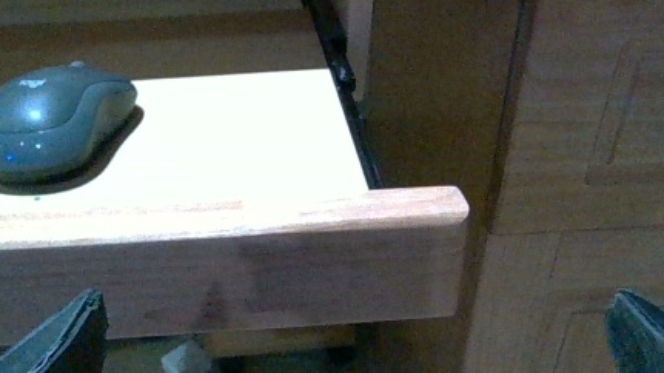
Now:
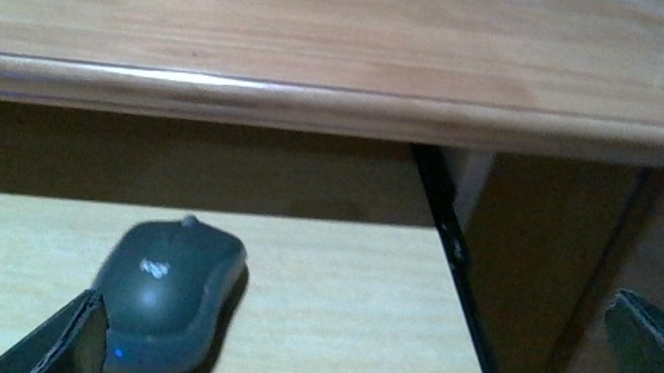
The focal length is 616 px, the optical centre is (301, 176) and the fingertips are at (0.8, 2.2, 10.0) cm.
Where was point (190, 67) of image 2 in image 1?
out of view
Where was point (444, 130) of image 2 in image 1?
out of view
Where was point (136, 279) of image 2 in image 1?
[14, 93]
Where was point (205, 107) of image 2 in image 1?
out of view
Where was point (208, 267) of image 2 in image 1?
[87, 84]
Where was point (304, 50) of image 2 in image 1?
out of view
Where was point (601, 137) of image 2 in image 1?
out of view
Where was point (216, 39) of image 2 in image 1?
out of view
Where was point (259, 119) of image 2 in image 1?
out of view
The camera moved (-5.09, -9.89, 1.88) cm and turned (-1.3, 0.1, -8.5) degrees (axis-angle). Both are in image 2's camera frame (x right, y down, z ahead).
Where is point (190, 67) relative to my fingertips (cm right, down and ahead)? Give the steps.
Same point in image 1: out of view, so can't triangulate
Estimated depth: about 30.8 cm
Right of the camera = (x - centre x) * depth / focal length = (190 - 301) * 30.8 / 616 = -5.6 cm
Down from the camera = (y - centre y) * depth / focal length = (67 - 176) * 30.8 / 616 = -5.5 cm
From the fingertips = (right, down, depth) - fingertips = (-5.6, -5.5, 30.8) - (0.8, 2.2, 10.0) = (-6.4, -7.7, 20.8) cm
Would closing now pinch that exact spot? no
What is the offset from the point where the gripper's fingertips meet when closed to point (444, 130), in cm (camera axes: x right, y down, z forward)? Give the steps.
Same point in image 1: out of view, so can't triangulate
Estimated depth: about 31.0 cm
Right of the camera = (x - centre x) * depth / focal length = (444 - 301) * 31.0 / 616 = 7.2 cm
Down from the camera = (y - centre y) * depth / focal length = (130 - 176) * 31.0 / 616 = -2.3 cm
From the fingertips = (right, down, depth) - fingertips = (7.2, -2.3, 31.0) - (0.8, 2.2, 10.0) = (6.4, -4.5, 21.0) cm
Would closing now pinch that exact spot? no
